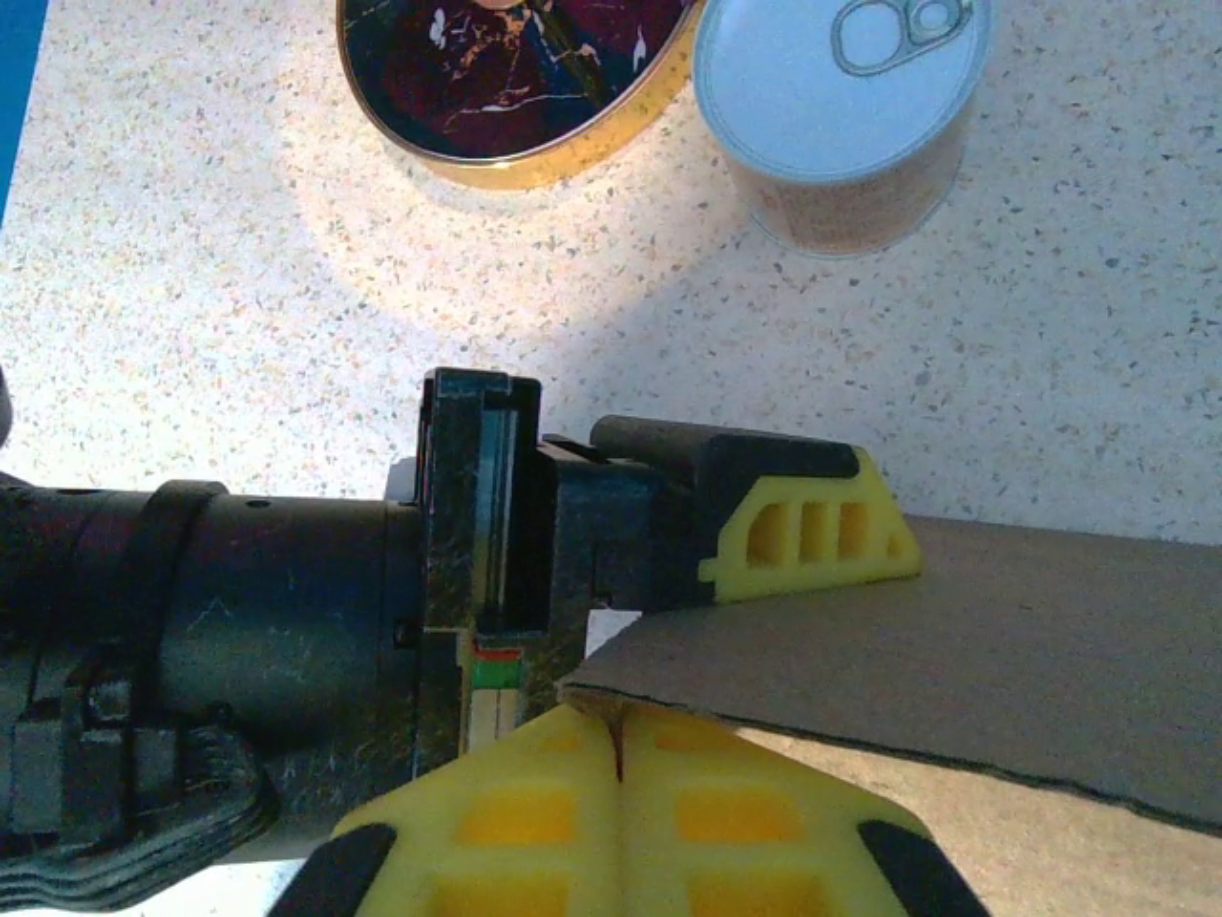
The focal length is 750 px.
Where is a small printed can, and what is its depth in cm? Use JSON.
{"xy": [833, 104], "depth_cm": 19.2}
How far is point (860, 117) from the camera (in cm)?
18.9
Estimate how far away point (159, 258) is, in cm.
35.1
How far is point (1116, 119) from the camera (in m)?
0.224
